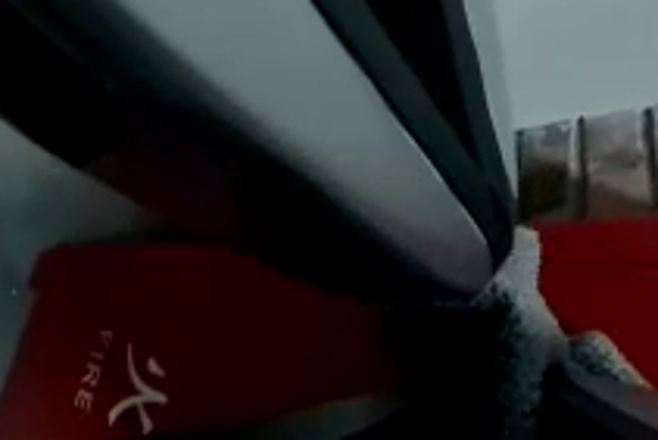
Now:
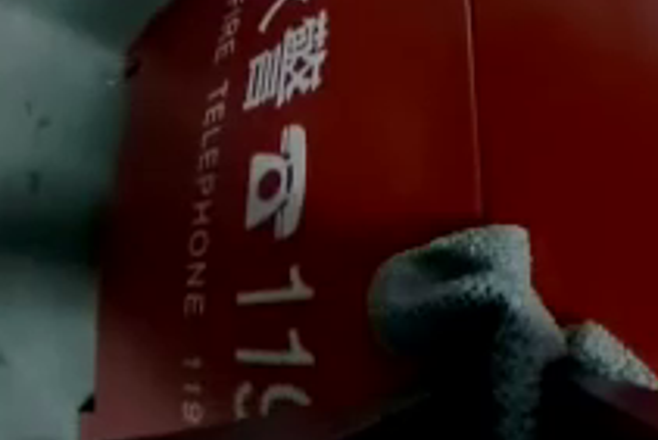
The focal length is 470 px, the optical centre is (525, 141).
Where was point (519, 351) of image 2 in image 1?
on the gripper
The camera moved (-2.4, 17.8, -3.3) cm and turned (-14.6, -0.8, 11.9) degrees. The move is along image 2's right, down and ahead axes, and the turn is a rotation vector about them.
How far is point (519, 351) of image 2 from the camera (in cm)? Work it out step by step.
Same point in image 1: it moves with the camera, so can't triangulate
Depth ≈ 9.9 cm
